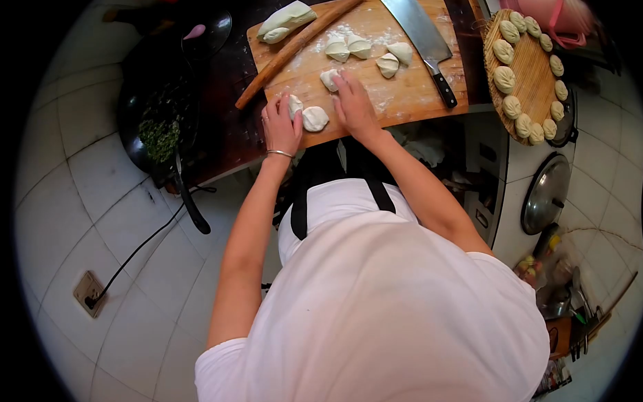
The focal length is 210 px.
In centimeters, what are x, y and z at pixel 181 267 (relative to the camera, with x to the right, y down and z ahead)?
(-57.9, 26.3, 69.6)

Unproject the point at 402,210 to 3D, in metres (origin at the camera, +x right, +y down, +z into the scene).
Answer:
(0.142, 0.016, 0.355)

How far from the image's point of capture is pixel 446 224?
30.4 centimetres

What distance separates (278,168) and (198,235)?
0.567m

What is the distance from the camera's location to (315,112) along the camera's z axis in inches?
17.67

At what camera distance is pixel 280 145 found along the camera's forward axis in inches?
16.30

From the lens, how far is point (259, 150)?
0.542m

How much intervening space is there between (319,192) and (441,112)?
1.193 feet

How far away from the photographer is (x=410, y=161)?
0.356 m

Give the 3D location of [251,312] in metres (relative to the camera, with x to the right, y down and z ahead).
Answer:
(-0.089, 0.137, 0.227)

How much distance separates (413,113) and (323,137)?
0.228 meters

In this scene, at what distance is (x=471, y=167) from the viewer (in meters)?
0.854

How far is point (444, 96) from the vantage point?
1.305 feet

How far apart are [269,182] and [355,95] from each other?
0.751 feet

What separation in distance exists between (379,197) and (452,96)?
31.9 centimetres

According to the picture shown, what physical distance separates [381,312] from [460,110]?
1.736ft

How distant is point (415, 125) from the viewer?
1.139m

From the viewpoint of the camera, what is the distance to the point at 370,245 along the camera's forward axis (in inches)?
9.07
